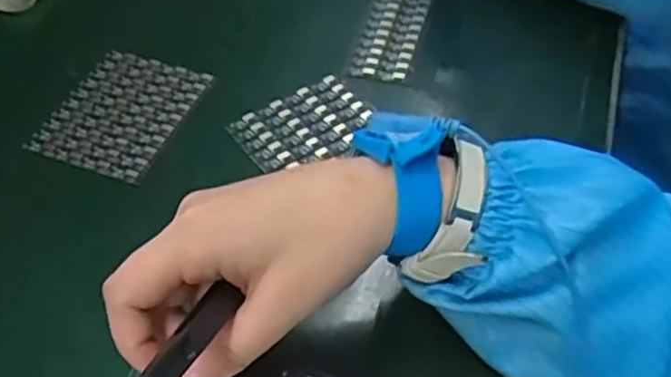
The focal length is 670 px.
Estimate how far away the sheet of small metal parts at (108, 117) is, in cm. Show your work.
Edge pixels: (25, 146), (213, 77)
Physical size: about 12.5 cm
Size in pixels = sqrt((213 - 25)^2 + (146 - 77)^2) = 200 px
Depth = focal length * physical size / size in pixels = 670 * 12.5 / 200 = 41.9 cm
